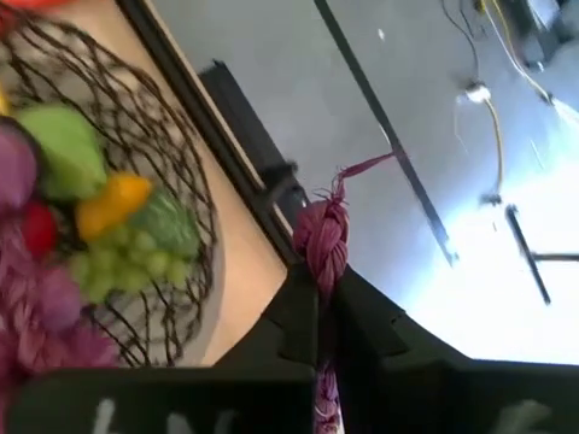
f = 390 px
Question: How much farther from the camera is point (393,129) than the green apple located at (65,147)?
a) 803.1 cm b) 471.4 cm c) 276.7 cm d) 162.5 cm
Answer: d

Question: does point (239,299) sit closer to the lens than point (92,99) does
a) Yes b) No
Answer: b

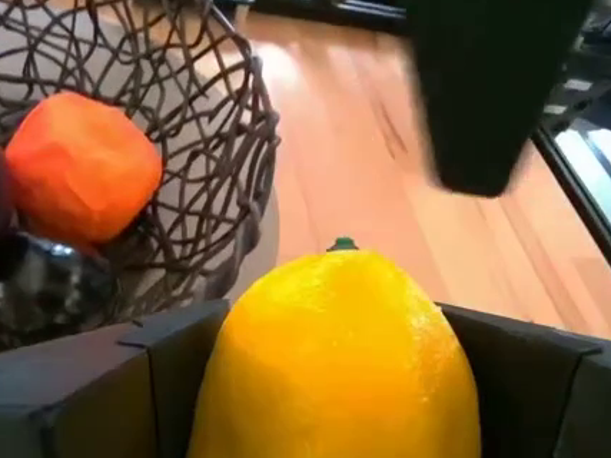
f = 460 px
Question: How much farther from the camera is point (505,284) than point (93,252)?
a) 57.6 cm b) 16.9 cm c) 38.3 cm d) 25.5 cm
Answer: b

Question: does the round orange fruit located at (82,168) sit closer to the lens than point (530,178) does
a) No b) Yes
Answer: b

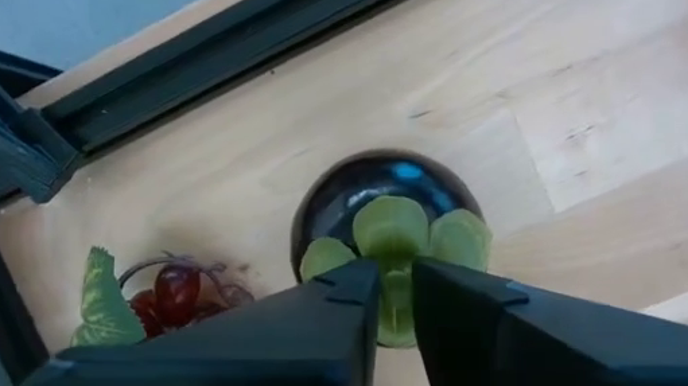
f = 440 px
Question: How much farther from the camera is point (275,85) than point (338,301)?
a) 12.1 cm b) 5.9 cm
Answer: a

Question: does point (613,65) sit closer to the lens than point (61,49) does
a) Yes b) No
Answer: a

